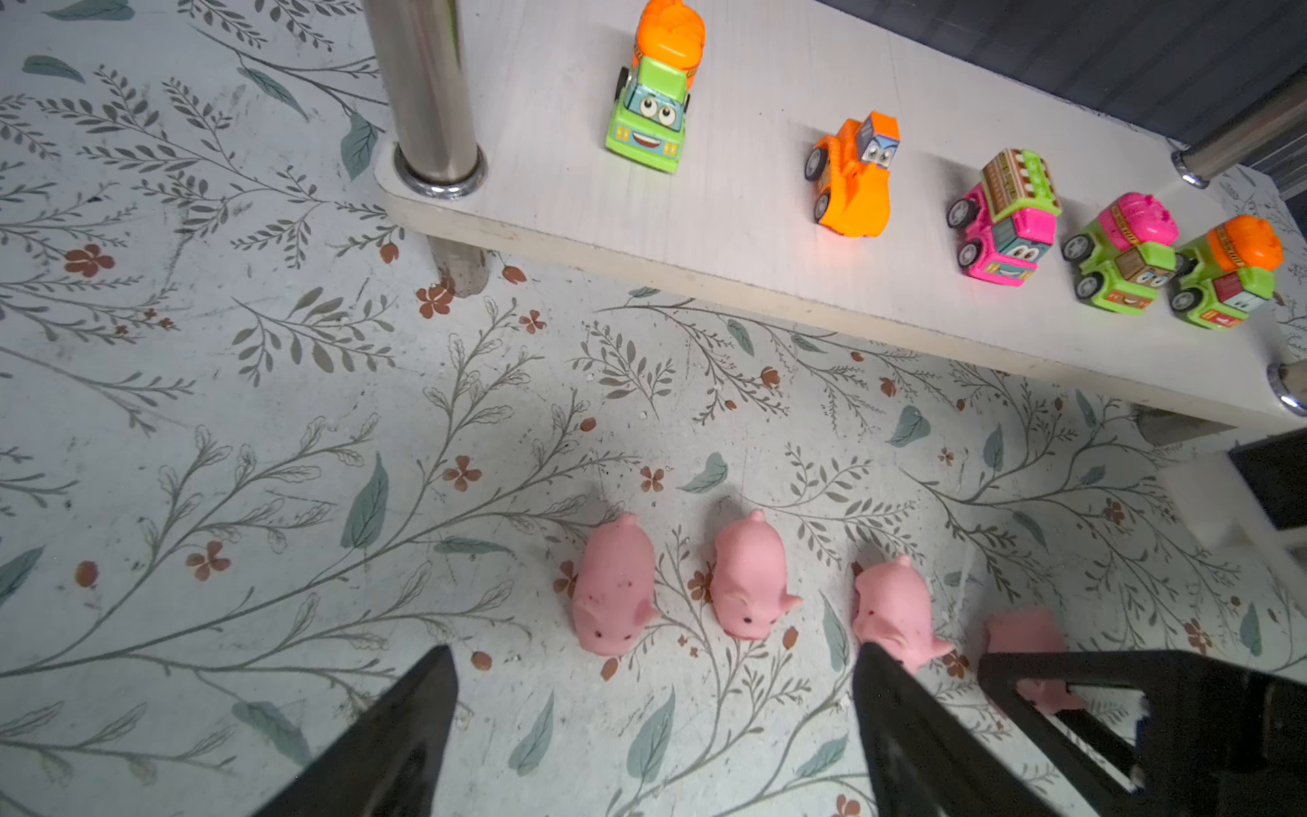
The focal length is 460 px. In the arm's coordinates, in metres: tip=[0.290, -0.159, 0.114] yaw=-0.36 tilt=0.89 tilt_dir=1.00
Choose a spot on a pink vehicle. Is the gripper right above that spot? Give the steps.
Pink vehicle: at (1005, 216)
Where the gripper would land: (591, 649)
Error right in the picture ~ 0.168 m
Error up in the picture ~ 0.165 m
Picture right, in the arm's axes = (cos(yaw), sin(yaw)) = (cos(-0.36), sin(-0.36)) = (0.936, -0.352)
Picture up, in the arm's axes = (-sin(yaw), cos(yaw)) = (0.352, 0.936)
Move = error right * picture right + error up * picture up = 0.168 * (0.936, -0.352) + 0.165 * (0.352, 0.936) = (0.215, 0.095) m
Target = tip + move = (0.290, -0.159) + (0.215, 0.095) = (0.505, -0.064) m
Length of the move = sqrt(0.215**2 + 0.095**2) = 0.235 m
Lined up (within 0.02 m)? 0.235 >= 0.02, so no
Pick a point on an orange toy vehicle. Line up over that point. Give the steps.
Orange toy vehicle: at (669, 35)
Where the gripper would land: (591, 649)
Error right in the picture ~ 0.007 m
Error up in the picture ~ 0.192 m
Picture right, in the arm's axes = (cos(yaw), sin(yaw)) = (cos(-0.36), sin(-0.36)) = (0.936, -0.352)
Picture up, in the arm's axes = (-sin(yaw), cos(yaw)) = (0.352, 0.936)
Move = error right * picture right + error up * picture up = 0.007 * (0.936, -0.352) + 0.192 * (0.352, 0.936) = (0.074, 0.177) m
Target = tip + move = (0.290, -0.159) + (0.074, 0.177) = (0.364, 0.018) m
Length of the move = sqrt(0.074**2 + 0.177**2) = 0.192 m
Lined up already (within 0.02 m)? 0.192 >= 0.02, so no
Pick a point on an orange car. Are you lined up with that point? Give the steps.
Orange car: at (851, 157)
Where the gripper would land: (591, 649)
Error right in the picture ~ 0.091 m
Error up in the picture ~ 0.178 m
Picture right, in the arm's axes = (cos(yaw), sin(yaw)) = (cos(-0.36), sin(-0.36)) = (0.936, -0.352)
Picture up, in the arm's axes = (-sin(yaw), cos(yaw)) = (0.352, 0.936)
Move = error right * picture right + error up * picture up = 0.091 * (0.936, -0.352) + 0.178 * (0.352, 0.936) = (0.148, 0.135) m
Target = tip + move = (0.290, -0.159) + (0.148, 0.135) = (0.438, -0.024) m
Length of the move = sqrt(0.148**2 + 0.135**2) = 0.200 m
Lined up (within 0.02 m)? 0.200 >= 0.02, so no
